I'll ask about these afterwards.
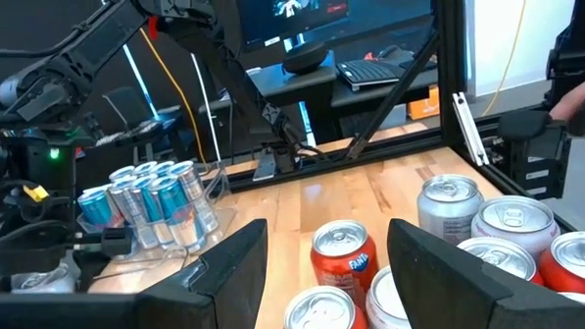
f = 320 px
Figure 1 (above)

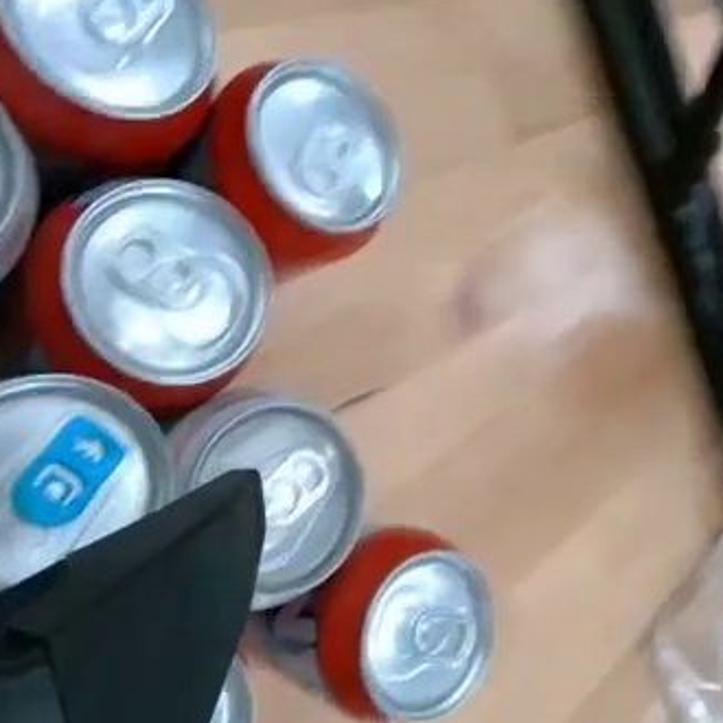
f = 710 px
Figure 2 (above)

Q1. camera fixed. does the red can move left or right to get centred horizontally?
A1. right

